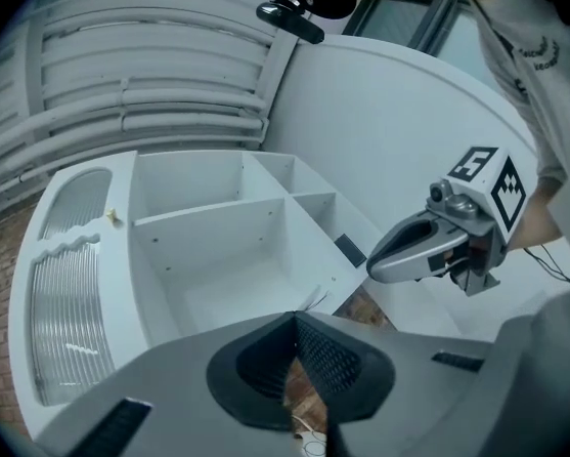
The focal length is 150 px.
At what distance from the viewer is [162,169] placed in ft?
1.462

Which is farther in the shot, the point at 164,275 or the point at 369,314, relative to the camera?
the point at 369,314

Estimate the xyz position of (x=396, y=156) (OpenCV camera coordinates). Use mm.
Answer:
(579, -388, 668)

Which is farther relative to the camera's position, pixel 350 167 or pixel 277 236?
pixel 350 167

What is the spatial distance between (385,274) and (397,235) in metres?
0.064

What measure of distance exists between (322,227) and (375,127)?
64.9cm

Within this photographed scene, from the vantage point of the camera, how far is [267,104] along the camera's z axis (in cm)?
114.7

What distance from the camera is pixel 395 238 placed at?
16.3 centimetres

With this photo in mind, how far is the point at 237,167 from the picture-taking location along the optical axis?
63.2 centimetres

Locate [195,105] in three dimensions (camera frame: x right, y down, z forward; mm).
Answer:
(-607, -838, 824)

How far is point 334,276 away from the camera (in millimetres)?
383

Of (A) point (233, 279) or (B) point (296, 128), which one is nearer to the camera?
(A) point (233, 279)

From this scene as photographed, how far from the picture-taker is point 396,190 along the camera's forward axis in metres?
0.711

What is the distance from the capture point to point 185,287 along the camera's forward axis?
398 mm

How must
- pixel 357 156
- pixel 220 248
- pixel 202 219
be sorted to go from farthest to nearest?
1. pixel 357 156
2. pixel 220 248
3. pixel 202 219

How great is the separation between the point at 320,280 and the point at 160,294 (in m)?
0.413

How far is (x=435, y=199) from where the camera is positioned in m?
0.136

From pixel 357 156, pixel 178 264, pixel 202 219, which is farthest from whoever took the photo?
pixel 357 156

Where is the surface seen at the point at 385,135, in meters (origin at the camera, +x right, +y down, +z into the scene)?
(0.533, -0.509, 0.680)

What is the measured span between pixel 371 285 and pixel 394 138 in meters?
0.753

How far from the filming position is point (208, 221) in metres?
0.354

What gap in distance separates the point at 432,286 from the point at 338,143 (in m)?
0.926

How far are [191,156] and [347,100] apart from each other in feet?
3.058
